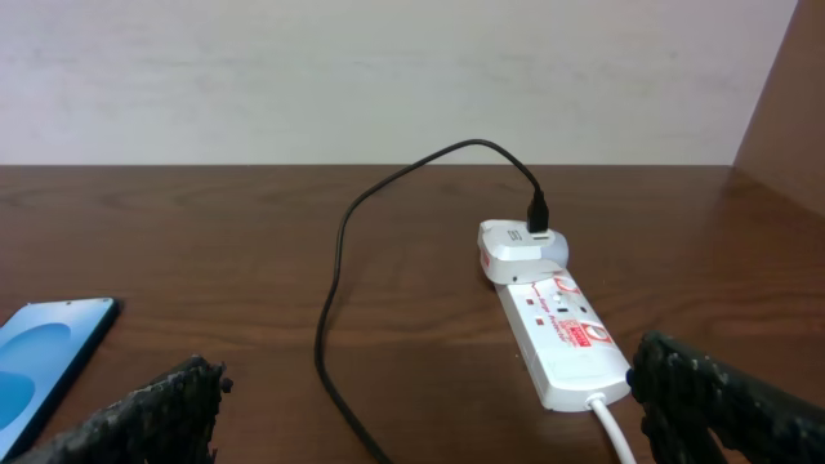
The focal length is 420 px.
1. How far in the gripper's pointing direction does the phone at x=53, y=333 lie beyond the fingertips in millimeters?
173 millimetres
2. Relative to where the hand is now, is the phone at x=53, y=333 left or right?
left
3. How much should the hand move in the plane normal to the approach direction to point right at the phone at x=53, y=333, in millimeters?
left: 264 millimetres, then down: 125 millimetres
